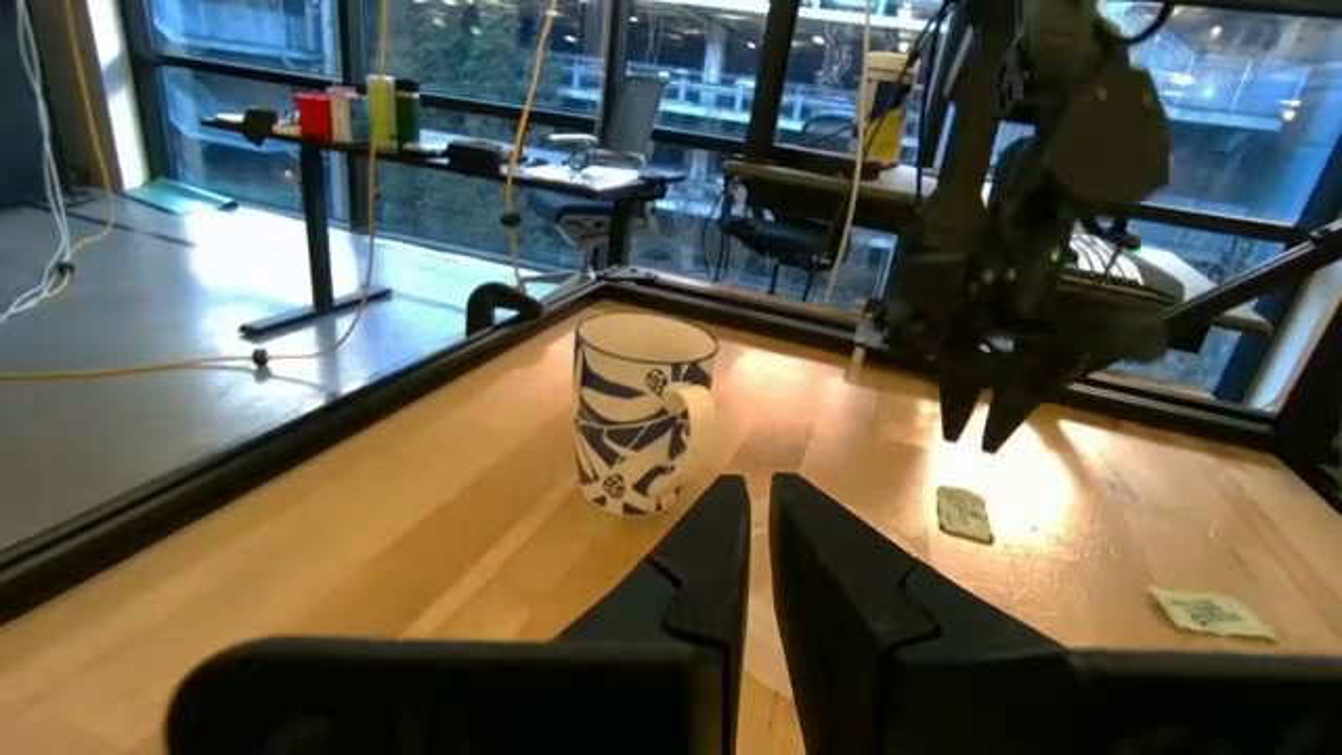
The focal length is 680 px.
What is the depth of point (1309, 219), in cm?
258.9
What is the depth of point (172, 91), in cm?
351.6
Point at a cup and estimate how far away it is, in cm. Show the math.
Pixel: (644, 355)
Edges: (646, 315), (646, 514)
Size in the image = 514 - 315 = 199 px
Real size ~ 12.4 cm
Depth = focal length * real size / size in the image = 680 * 12.4 / 199 = 42.4 cm
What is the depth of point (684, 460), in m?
0.411
